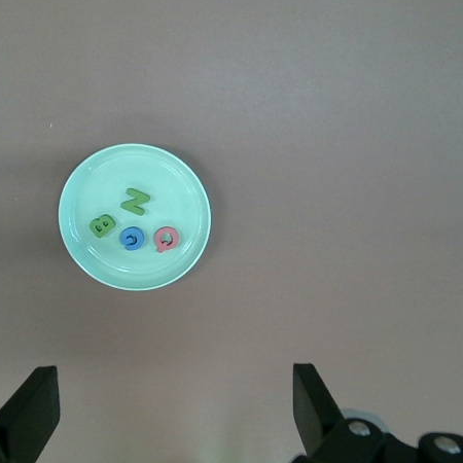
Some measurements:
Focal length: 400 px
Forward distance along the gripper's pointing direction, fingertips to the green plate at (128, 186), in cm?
37.8 centimetres
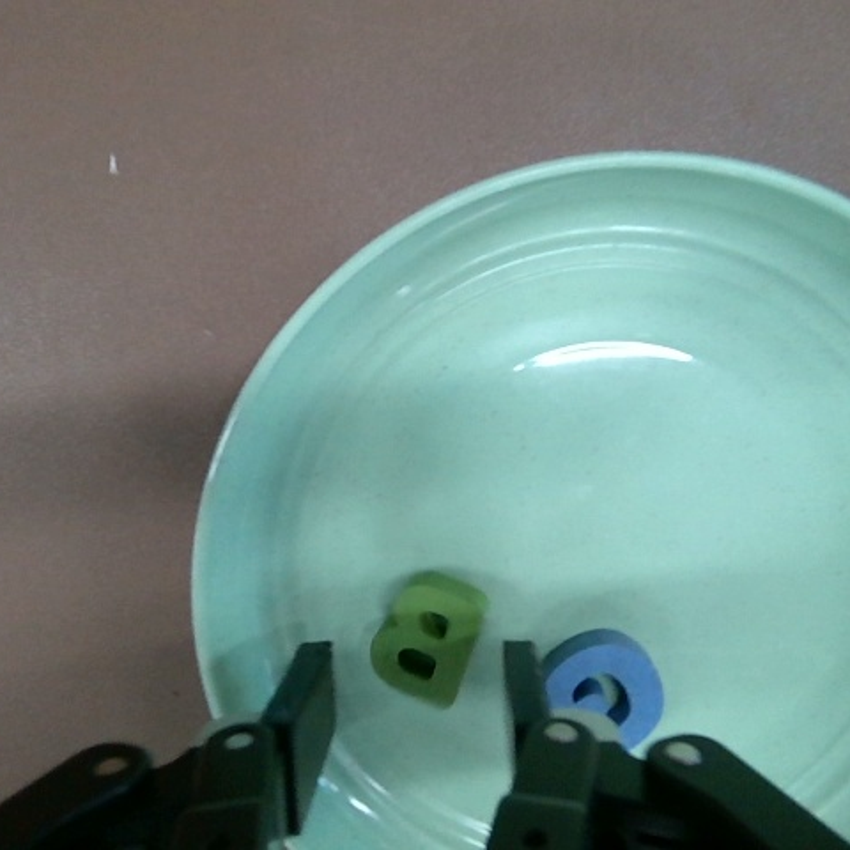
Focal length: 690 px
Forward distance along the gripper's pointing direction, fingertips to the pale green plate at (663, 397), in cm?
1.3 centimetres
